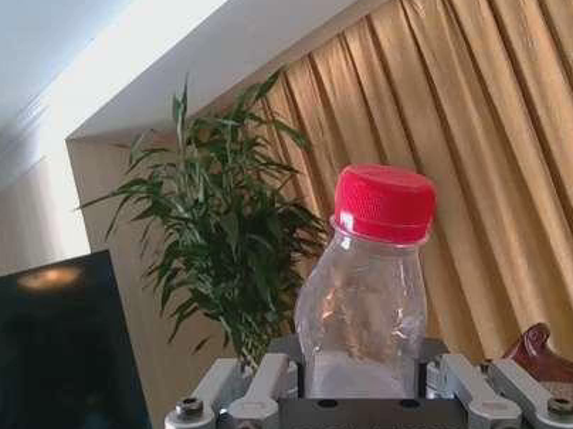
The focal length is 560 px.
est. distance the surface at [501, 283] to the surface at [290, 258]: 87 cm
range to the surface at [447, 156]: 232 cm
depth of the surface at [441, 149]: 234 cm
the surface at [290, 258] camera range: 222 cm
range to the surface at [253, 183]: 225 cm
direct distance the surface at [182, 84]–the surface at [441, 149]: 120 cm
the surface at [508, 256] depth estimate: 217 cm
